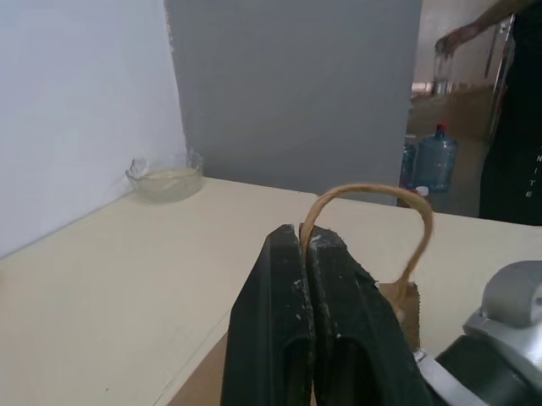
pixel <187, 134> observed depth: 97 cm
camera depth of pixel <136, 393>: 33 cm
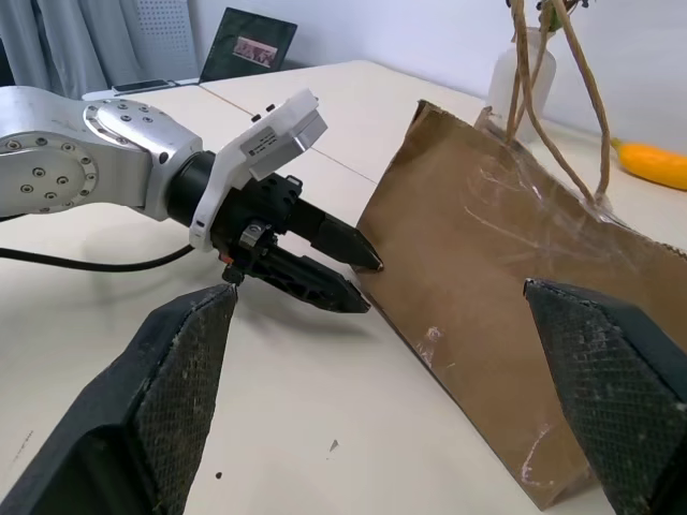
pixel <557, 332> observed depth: 9 cm
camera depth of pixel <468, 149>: 25 cm
